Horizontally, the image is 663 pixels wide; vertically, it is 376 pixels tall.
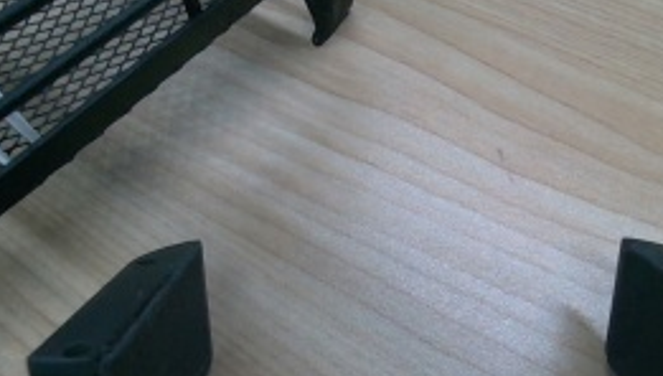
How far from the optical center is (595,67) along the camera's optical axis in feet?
0.51

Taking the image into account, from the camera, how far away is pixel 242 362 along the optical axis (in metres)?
0.13

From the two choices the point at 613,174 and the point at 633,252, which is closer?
the point at 633,252

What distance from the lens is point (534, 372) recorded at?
0.12 meters

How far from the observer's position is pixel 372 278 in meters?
0.14

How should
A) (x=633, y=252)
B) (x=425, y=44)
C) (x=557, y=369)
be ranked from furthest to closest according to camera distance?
(x=425, y=44)
(x=557, y=369)
(x=633, y=252)

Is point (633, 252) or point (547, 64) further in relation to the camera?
point (547, 64)

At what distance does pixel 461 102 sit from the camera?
15.8 cm

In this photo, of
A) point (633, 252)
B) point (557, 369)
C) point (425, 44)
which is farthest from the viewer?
point (425, 44)

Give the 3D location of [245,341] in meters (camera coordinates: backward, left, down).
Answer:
(-0.131, 0.021, 0.037)

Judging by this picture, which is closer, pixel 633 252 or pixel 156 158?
pixel 633 252

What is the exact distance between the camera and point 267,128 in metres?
0.16

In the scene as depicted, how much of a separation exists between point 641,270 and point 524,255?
0.05 meters

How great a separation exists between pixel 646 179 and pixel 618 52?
4.2 centimetres

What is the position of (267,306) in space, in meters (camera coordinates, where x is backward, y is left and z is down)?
(-0.136, 0.015, 0.029)

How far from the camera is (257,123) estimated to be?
0.16 m

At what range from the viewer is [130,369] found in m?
0.07

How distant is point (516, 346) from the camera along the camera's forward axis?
0.12 meters

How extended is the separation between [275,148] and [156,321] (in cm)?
8.5

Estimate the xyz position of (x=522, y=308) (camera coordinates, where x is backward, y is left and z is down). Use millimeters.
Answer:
(-129, -46, 29)

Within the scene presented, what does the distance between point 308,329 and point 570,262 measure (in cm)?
6.7

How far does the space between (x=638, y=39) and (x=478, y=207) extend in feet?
0.23
